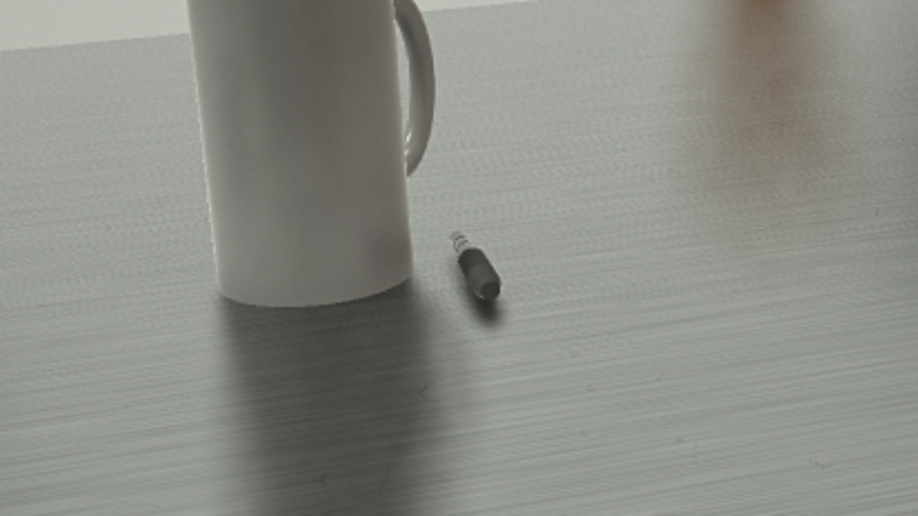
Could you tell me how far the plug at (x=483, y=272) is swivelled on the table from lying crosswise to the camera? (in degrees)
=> 81
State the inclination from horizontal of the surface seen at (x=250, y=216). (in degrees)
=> 90
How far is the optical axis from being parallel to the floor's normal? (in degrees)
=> 73
